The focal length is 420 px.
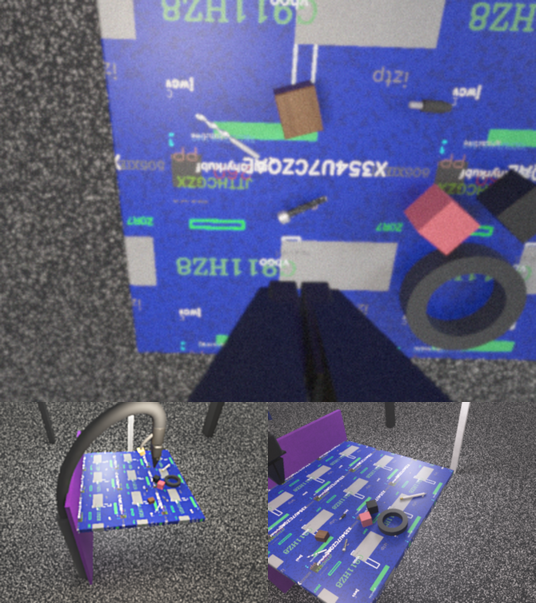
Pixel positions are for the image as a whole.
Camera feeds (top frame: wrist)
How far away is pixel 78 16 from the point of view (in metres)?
0.896

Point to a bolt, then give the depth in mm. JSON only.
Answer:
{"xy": [301, 209], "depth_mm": 378}

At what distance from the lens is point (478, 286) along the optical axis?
1.421 feet

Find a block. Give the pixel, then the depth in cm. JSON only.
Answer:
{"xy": [298, 108], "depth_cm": 32.0}

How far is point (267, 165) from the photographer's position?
368 mm

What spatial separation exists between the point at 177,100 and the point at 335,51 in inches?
5.23

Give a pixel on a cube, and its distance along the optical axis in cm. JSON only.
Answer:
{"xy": [440, 219], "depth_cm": 35.5}

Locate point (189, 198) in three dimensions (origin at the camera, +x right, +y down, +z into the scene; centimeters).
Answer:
(-7.2, -0.3, 38.0)

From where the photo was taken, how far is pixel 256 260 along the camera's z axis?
0.412m

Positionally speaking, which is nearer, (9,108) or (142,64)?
(142,64)

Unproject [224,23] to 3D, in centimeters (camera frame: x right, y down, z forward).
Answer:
(-3.3, -13.6, 31.6)

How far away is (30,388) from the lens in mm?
1389

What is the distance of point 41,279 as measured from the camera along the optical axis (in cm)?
120.0

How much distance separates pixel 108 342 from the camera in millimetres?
1311

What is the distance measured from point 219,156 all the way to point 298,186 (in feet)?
0.248

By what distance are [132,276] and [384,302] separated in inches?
10.17

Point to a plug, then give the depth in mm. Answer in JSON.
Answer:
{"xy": [431, 105], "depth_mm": 339}

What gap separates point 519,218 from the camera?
1.162ft

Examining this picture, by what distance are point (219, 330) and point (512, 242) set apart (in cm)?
30.6
